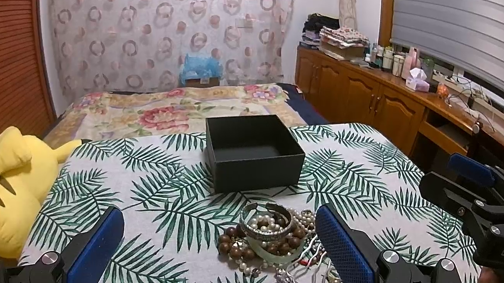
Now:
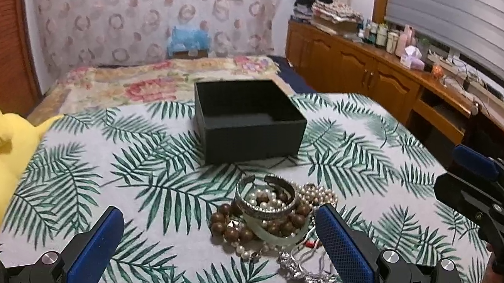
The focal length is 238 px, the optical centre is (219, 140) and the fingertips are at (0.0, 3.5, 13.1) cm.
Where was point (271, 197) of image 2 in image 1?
[270, 222]
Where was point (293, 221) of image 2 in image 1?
[289, 242]
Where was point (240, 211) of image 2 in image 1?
[243, 233]
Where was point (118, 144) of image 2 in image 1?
[137, 173]
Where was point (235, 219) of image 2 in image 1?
[240, 240]
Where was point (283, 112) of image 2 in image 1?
[286, 144]
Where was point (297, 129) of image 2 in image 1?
[297, 161]
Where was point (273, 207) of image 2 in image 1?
[272, 230]
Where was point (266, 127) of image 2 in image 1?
[268, 160]
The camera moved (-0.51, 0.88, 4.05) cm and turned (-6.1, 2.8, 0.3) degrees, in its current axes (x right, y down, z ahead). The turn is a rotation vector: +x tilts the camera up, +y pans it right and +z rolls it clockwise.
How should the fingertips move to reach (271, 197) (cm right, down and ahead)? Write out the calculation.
In image 1: (270, 222)
Lens distortion: too large to triangulate
Depth ≈ 22.0 cm
Right of the camera ≈ 4.9 cm
Down from the camera ≈ 5.4 cm
From the fingertips = (right, down, depth) − fingertips = (4.9, 5.4, 22.0) − (0.0, 3.5, 13.1) = (4.9, 1.9, 8.9) cm
If I closed now, would that point be between the fingertips? no
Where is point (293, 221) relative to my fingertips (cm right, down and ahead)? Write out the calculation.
In image 1: (289, 242)
Lens distortion: too large to triangulate
Depth ≈ 21.2 cm
Right of the camera ≈ 7.0 cm
Down from the camera ≈ 7.7 cm
From the fingertips = (right, down, depth) − fingertips = (7.0, 7.7, 21.2) − (0.0, 3.5, 13.1) = (7.0, 4.2, 8.1) cm
If I closed now, would that point be between the fingertips? no
